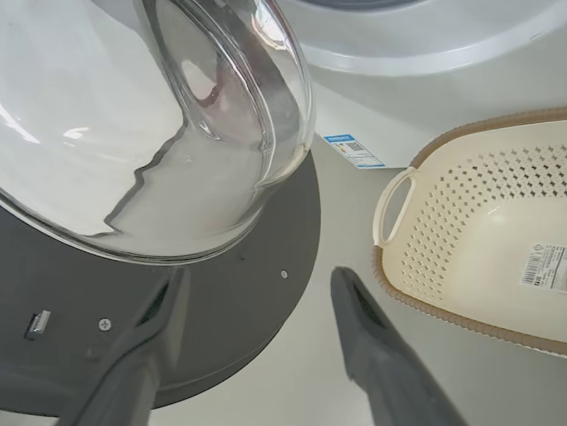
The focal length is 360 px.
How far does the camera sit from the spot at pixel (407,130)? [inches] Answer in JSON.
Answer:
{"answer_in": 21.4}
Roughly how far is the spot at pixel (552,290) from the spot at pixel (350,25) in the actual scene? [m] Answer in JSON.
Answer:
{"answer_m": 0.385}
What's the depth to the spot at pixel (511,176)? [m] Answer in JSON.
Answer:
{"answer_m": 0.490}
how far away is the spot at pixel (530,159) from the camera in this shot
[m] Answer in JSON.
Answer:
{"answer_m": 0.452}
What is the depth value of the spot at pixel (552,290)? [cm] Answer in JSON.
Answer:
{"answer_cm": 43.6}
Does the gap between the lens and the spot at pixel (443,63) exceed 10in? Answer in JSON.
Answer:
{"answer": true}
